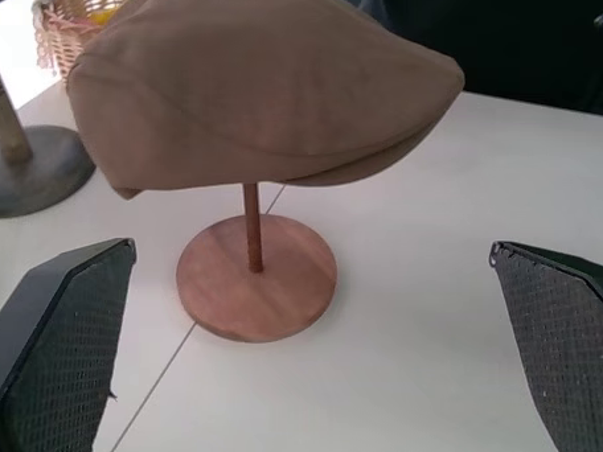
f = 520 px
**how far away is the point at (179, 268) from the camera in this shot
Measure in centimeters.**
Approx. 42.9 cm

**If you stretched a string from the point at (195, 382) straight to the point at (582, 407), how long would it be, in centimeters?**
Approx. 32.6 cm

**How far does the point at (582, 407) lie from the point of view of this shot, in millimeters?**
Approx. 79 mm

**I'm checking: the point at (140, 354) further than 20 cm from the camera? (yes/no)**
Yes

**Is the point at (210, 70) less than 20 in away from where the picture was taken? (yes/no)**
Yes

